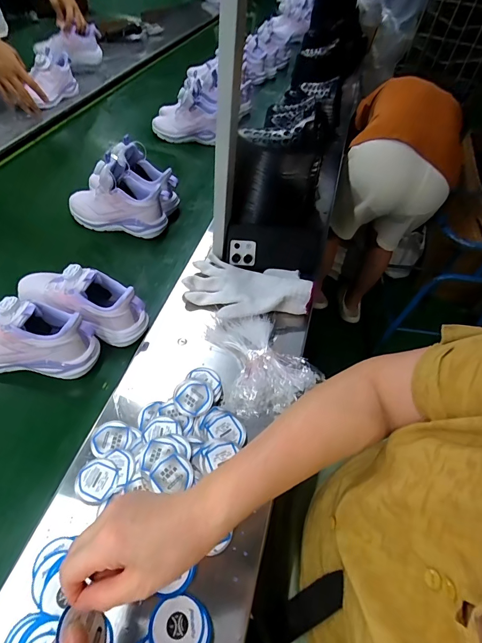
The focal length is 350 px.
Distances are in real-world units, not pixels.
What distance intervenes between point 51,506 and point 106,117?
121.1cm

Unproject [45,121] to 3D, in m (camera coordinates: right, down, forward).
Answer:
(-0.565, -0.575, 0.992)

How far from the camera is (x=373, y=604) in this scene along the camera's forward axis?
0.257 meters

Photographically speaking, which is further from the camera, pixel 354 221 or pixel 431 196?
pixel 354 221

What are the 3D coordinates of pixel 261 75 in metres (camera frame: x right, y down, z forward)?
(0.081, -1.008, 1.443)

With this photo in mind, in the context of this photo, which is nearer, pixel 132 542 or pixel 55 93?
pixel 132 542

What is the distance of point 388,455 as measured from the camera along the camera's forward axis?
33.7 centimetres

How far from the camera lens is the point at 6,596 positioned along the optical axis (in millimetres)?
331

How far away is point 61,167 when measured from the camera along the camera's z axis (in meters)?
1.051

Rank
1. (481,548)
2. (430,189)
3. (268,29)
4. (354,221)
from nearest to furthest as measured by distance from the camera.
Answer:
(481,548) < (430,189) < (354,221) < (268,29)

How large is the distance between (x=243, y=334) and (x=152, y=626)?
1.126 ft

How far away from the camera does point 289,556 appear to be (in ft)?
1.496

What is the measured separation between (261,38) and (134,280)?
5.073 feet

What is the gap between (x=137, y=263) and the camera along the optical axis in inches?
27.08

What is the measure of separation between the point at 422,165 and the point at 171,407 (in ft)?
3.240

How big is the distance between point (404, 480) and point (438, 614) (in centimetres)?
8.3

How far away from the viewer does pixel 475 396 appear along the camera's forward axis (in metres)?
0.259

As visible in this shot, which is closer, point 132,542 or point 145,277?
point 132,542

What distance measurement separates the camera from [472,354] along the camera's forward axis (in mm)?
276

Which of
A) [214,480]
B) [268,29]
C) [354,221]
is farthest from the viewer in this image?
[268,29]

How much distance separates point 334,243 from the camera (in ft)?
4.528

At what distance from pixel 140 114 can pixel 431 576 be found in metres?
1.415

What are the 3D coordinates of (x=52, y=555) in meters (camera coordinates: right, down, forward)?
(-0.191, 0.236, 0.352)
